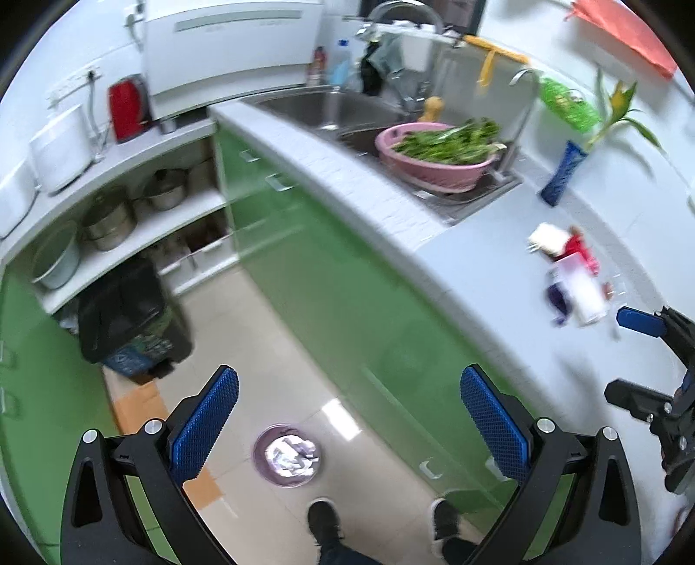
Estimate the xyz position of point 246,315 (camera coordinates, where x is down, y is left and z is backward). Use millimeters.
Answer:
(96, 462, -1130)

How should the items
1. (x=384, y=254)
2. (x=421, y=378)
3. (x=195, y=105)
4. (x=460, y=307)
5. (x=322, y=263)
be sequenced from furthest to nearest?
(x=195, y=105)
(x=322, y=263)
(x=421, y=378)
(x=384, y=254)
(x=460, y=307)

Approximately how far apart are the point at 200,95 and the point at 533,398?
1.03 metres

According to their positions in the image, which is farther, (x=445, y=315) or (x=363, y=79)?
(x=363, y=79)

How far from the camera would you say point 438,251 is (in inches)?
12.26

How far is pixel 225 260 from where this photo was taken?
116.2 cm

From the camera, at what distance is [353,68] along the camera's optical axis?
0.69 meters

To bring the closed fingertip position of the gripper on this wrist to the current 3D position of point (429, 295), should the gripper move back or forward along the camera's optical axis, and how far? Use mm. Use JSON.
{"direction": "forward", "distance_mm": 180}

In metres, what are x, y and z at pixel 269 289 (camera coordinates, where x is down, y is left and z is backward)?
(-0.020, 0.311, -1.007)

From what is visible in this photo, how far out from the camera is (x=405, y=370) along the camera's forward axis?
18.55 inches

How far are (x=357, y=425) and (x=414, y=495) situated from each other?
1.233 feet

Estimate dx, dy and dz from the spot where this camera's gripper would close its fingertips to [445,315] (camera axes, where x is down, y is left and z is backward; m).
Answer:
(-0.010, -0.115, -0.176)

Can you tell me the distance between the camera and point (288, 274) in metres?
0.72

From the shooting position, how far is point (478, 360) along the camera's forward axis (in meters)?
0.30

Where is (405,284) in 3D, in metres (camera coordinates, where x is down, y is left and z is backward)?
(-0.012, -0.073, -0.345)

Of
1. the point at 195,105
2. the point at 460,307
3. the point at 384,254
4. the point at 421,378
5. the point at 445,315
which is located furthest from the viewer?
the point at 195,105

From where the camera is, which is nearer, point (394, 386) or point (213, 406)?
point (213, 406)

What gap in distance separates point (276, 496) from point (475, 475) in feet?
2.24

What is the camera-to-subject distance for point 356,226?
35.9cm

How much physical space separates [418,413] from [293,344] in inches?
26.88

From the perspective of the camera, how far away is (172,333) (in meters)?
0.81

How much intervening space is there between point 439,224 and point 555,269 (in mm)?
197

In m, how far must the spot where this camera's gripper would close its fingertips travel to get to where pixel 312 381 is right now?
0.95

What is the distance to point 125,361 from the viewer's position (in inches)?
26.89

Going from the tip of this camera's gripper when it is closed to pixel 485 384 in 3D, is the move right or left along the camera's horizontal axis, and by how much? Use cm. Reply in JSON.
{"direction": "right", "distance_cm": 5.0}

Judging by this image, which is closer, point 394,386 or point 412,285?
point 412,285

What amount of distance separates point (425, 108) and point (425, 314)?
0.51 m
